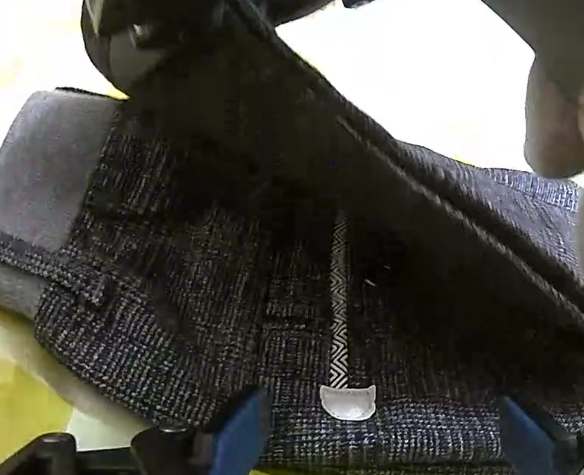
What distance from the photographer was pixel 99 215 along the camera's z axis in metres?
0.19

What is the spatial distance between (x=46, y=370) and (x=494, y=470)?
0.15 meters

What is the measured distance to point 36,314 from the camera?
0.528 feet

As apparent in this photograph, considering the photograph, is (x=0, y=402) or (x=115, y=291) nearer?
(x=0, y=402)

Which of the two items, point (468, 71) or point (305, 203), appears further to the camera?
point (468, 71)

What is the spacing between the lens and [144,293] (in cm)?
17.8

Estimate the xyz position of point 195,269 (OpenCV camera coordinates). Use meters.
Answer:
(-0.034, 0.011, 0.190)

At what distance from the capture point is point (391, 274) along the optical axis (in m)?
0.20

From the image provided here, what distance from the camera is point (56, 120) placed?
203 mm

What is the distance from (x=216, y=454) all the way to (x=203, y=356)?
3.03 inches

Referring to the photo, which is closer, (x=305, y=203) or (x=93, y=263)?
(x=93, y=263)

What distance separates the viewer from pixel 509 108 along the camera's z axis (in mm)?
505

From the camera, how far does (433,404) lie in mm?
173

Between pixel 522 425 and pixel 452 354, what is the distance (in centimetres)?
8.1

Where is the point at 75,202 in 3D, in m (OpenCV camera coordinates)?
(-0.079, -0.013, 0.187)

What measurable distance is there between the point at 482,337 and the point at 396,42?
43.8 cm

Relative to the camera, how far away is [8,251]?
16.8cm

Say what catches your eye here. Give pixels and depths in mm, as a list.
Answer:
- pants (246, 308): 186 mm
